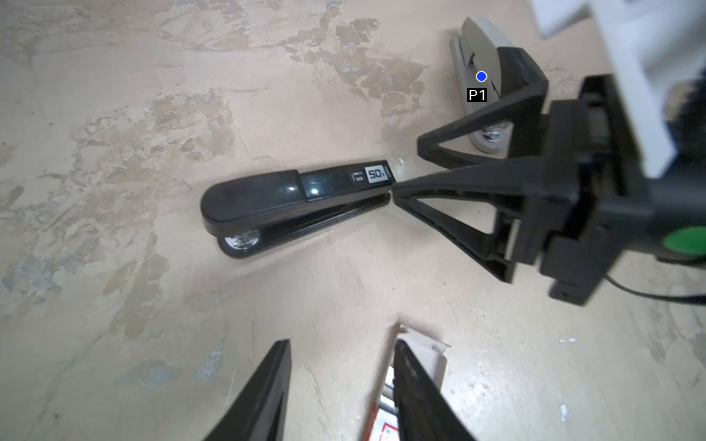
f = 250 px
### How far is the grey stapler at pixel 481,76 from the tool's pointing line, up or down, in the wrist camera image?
Up 9 centimetres.

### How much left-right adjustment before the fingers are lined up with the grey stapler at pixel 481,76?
Right 16 centimetres.

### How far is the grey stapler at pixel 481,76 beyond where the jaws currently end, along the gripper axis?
25 centimetres.

